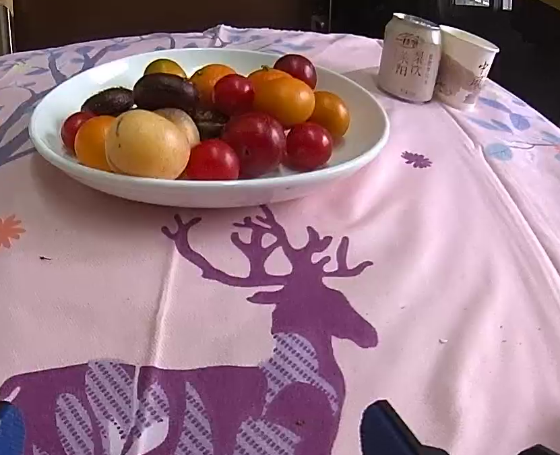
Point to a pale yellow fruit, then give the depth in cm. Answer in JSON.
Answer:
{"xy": [146, 143], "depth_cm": 18.6}

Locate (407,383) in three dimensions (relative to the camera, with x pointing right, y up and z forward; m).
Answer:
(0.057, -0.063, 0.163)

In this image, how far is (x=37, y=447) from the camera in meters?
0.12

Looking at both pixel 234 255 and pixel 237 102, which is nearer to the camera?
pixel 234 255

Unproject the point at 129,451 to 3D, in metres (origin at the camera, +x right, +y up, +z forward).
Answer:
(-0.051, -0.079, 0.124)

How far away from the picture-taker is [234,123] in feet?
0.77

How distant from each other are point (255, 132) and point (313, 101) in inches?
2.14

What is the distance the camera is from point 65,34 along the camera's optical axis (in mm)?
940

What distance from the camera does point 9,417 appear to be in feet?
0.27

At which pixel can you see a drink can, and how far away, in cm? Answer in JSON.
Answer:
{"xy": [410, 55], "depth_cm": 39.5}

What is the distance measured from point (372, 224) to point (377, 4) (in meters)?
2.82

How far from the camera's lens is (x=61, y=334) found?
15.7cm

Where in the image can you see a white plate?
[358, 147]

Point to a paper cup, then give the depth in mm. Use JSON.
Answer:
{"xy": [467, 65], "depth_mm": 399}

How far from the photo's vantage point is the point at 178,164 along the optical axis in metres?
0.20

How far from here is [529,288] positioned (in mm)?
223

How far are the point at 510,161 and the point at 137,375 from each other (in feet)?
1.19

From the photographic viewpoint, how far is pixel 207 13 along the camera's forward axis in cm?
101.6

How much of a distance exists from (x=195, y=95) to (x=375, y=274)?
0.476 feet

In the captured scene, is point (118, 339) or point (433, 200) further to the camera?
point (433, 200)

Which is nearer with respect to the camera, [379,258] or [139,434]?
[139,434]
